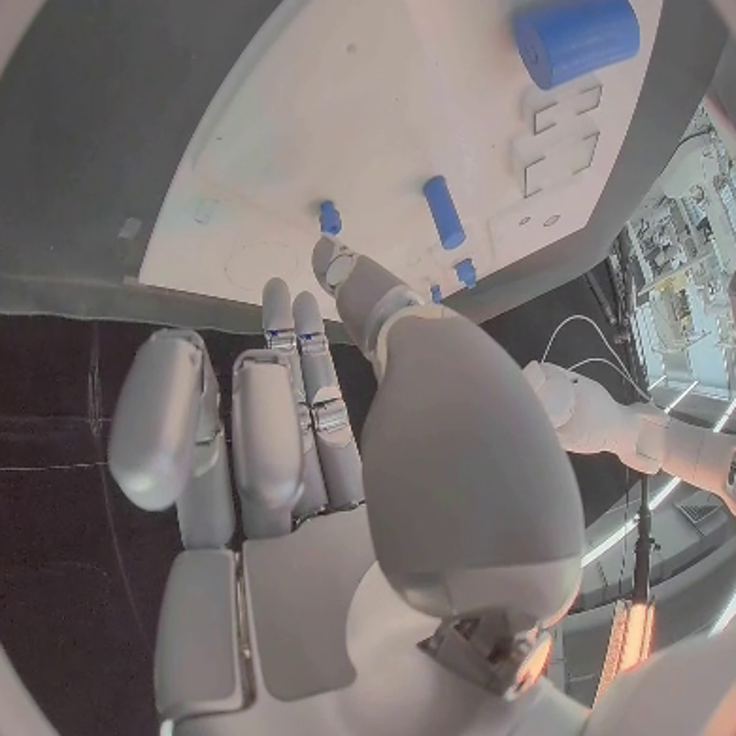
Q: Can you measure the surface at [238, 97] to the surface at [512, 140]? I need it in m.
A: 0.178 m
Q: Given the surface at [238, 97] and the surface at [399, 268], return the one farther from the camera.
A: the surface at [399, 268]
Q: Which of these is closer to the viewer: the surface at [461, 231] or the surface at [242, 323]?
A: the surface at [461, 231]
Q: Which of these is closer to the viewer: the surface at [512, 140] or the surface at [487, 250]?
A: the surface at [512, 140]
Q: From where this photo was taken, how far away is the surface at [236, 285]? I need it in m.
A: 0.219 m
